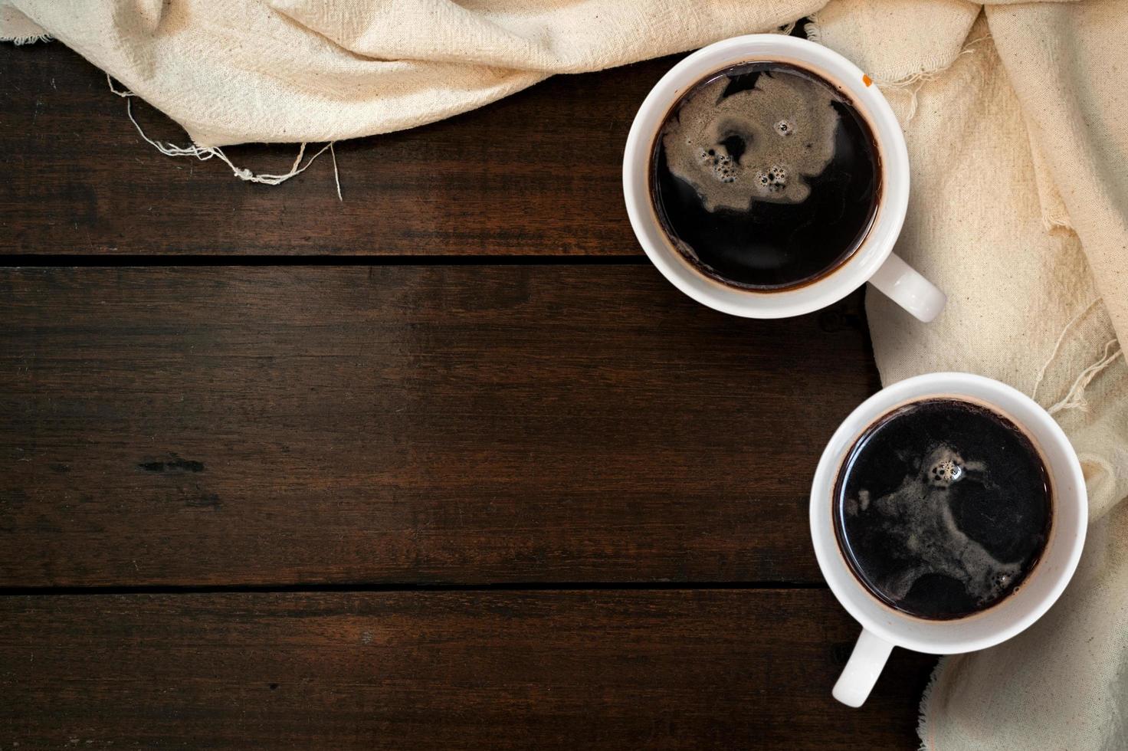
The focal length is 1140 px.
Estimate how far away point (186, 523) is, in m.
0.381
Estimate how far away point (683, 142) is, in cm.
36.5
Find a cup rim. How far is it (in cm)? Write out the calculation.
Position in the image: (864, 106)
Opposite edges: (643, 104), (891, 248)
Size in the image = sqrt((891 - 643)^2 + (248 - 104)^2) = 287 px
Actual size ≈ 9.0 cm
Depth = focal length * actual size / size in the image = 1140 * 9.0 / 287 = 35.7 cm
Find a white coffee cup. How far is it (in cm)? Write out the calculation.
Position in the image: (980, 621)
Opposite edges: (843, 703), (1032, 401)
Size in the image = sqrt((1032 - 843)^2 + (703 - 401)^2) = 356 px
Actual size ≈ 10.9 cm
Depth = focal length * actual size / size in the image = 1140 * 10.9 / 356 = 34.9 cm
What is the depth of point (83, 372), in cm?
38.1
